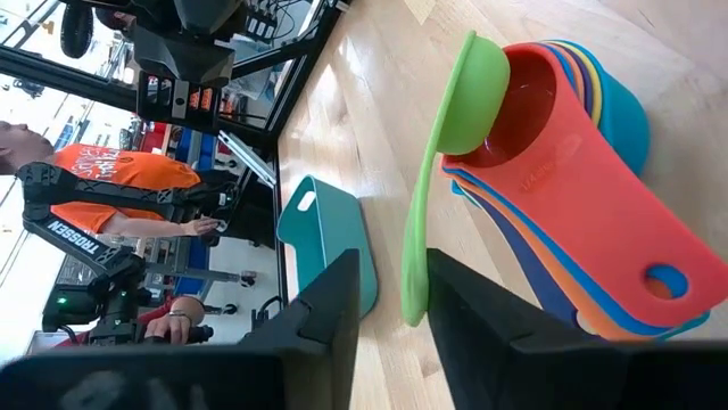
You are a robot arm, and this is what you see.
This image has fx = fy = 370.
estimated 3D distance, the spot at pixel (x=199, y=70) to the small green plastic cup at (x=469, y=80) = 0.171 m.
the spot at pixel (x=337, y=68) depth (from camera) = 0.547 m.
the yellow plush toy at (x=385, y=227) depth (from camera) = Not in this picture.
